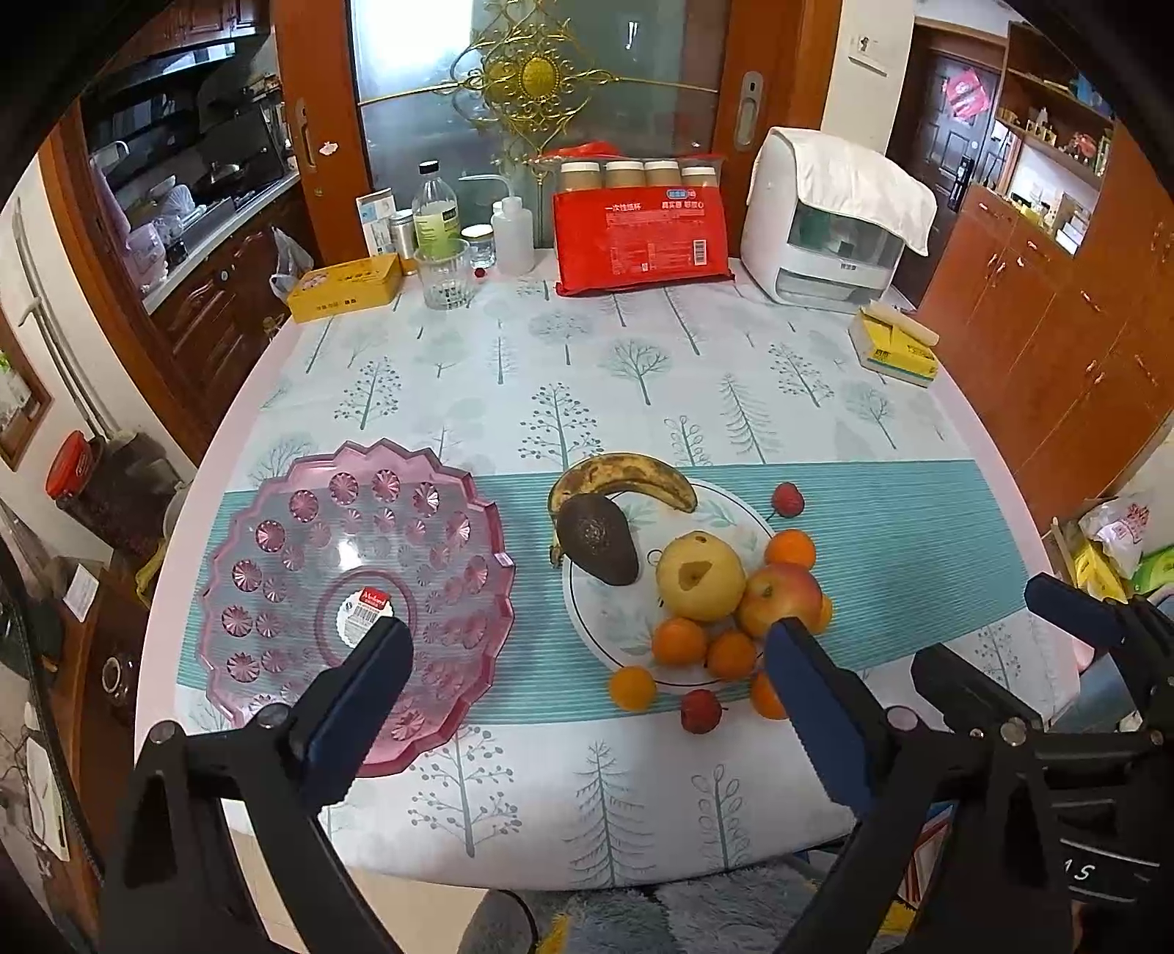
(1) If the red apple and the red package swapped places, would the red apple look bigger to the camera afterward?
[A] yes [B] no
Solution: B
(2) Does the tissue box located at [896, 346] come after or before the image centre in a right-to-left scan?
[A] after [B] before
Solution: B
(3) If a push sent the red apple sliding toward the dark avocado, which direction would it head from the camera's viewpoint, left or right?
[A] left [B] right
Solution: A
